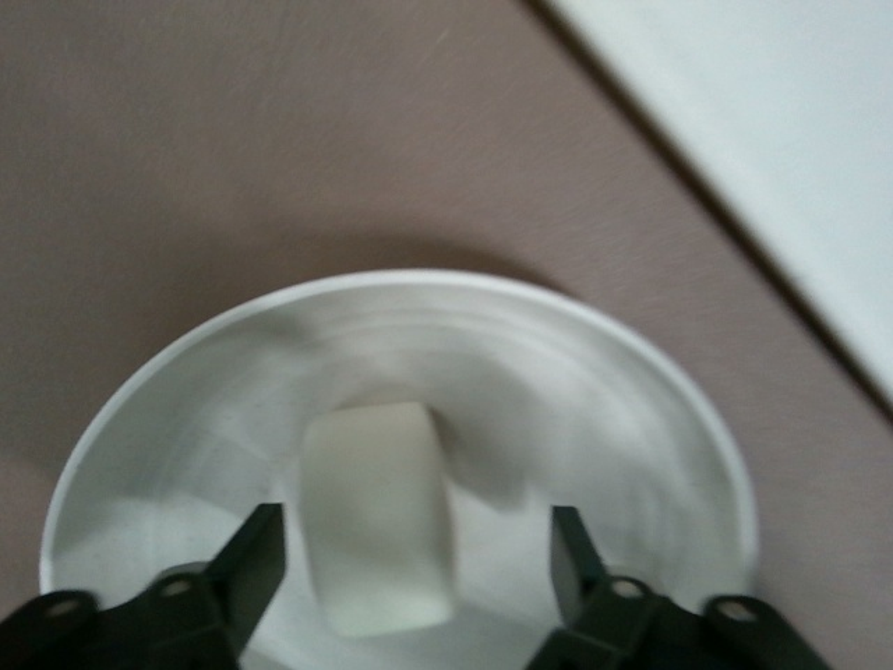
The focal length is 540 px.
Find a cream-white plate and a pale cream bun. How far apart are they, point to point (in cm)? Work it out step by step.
Cream-white plate: at (169, 384), depth ≈ 14.5 cm
Pale cream bun: at (378, 518), depth ≈ 13.9 cm
Gap across the image ≈ 6.7 cm
Depth gap = 14.5 - 13.9 = 0.6 cm
Total distance = √(gap across the image² + depth gap²) = √(6.7² + 0.6²) = 6.7 cm
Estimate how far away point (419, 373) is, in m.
0.152
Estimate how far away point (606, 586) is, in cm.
11.1
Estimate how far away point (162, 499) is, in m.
0.157
